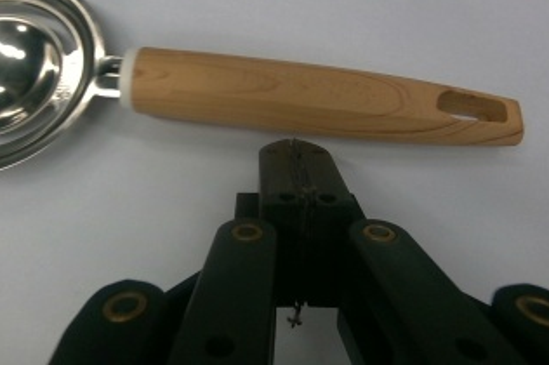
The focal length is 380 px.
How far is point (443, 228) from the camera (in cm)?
12.6
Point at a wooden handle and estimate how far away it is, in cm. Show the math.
Pixel: (320, 96)
Endpoints: (98, 76), (522, 123)
Span in pixels = sqrt((522 - 98)**2 + (123 - 76)**2) = 427 px
True span ~ 14.3 cm
Distance = focal length * true span / span in pixels = 380 * 14.3 / 427 = 12.7 cm
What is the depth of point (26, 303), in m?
0.113
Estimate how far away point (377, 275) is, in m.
0.061
